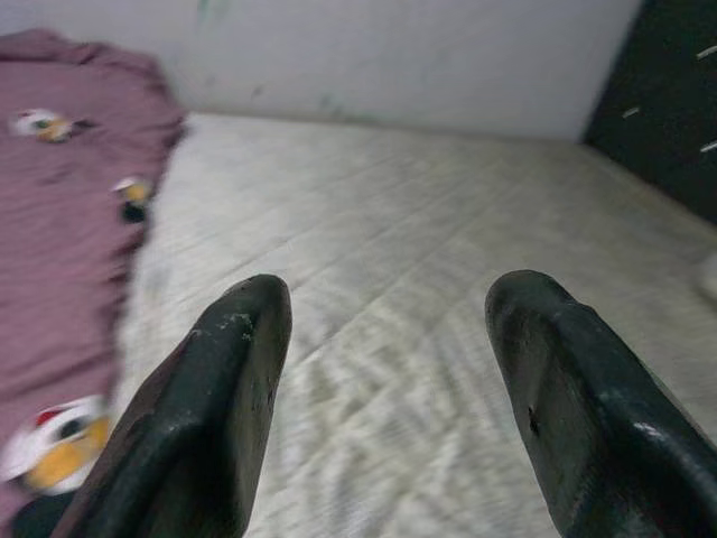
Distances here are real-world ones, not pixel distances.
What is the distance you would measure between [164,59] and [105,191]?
54.6 cm

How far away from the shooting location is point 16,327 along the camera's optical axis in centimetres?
49.6

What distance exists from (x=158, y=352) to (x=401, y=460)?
30.2 cm

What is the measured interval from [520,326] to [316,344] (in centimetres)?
50.7

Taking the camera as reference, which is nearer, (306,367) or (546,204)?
(306,367)

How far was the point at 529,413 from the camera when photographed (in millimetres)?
83

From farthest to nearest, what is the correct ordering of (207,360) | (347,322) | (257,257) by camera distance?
(257,257) > (347,322) > (207,360)

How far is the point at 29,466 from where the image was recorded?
384 mm

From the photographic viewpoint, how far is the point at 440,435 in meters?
0.493

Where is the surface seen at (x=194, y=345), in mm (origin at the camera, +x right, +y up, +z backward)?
(-25, -11, -67)

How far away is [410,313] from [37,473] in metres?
0.451

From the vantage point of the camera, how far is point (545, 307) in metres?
0.080

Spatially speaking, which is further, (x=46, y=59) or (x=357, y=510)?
(x=46, y=59)

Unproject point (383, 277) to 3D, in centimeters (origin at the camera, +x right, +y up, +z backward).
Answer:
(3.3, -1.4, -71.7)

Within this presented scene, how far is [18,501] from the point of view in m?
0.361

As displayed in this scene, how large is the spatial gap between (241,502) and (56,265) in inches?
25.38

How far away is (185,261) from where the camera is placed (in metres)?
0.676

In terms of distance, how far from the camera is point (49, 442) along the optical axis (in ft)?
1.326

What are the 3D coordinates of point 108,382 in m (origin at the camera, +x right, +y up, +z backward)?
(-0.266, -0.120, -0.473)

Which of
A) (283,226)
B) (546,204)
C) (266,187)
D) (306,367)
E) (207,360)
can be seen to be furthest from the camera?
(546,204)

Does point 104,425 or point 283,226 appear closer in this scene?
point 104,425

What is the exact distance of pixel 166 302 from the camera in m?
0.599

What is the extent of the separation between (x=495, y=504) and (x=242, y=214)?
23.59 inches
